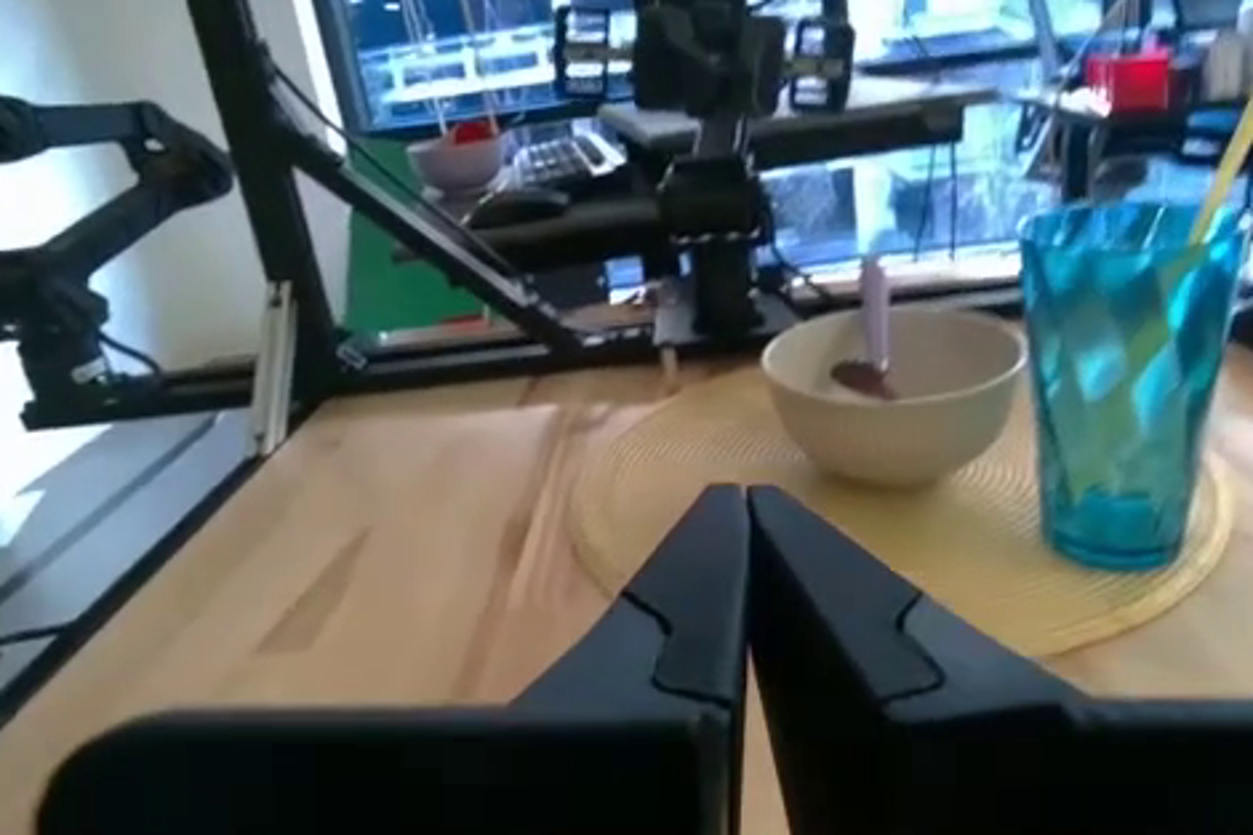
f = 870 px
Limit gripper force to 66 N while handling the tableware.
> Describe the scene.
A black gripper points across a wooden table towards a round yellow placemat holding a cream bowl with a spoon in it and a blue tumbler with a straw. Black metal framing and robotic equipment stand around the table. Windows and a cluttered work area are visible in the background.
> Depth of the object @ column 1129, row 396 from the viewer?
363 mm
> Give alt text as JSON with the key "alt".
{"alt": "Black gripper above a wooden table with a bowl, a spoon and a blue tumbler on a round yellow placemat"}
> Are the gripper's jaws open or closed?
Closed at the tips
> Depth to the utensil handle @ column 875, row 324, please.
541 mm
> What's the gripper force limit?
66 N
